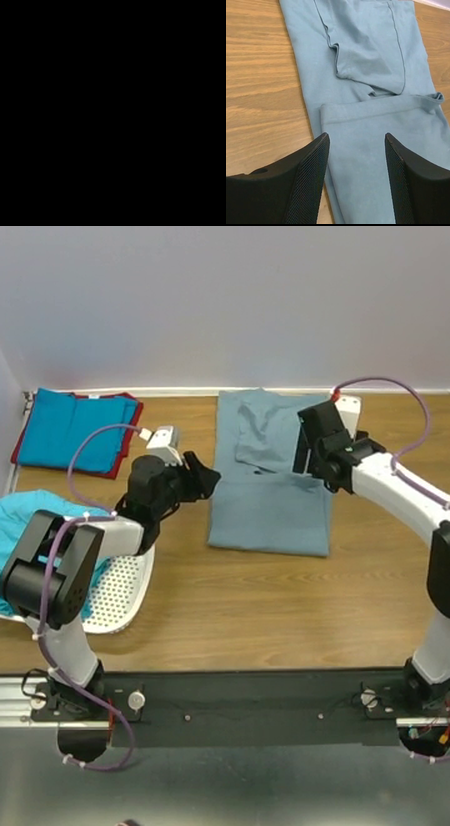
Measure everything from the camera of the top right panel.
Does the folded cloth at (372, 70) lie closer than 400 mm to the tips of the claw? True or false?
true

